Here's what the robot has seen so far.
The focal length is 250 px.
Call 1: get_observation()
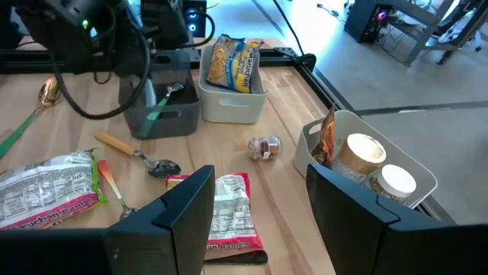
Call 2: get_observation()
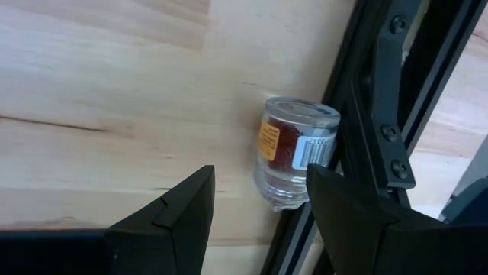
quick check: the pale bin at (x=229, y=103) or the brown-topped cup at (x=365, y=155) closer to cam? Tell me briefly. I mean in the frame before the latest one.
Closer: the brown-topped cup
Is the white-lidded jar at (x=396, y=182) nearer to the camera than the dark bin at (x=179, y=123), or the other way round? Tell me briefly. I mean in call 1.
The white-lidded jar is nearer.
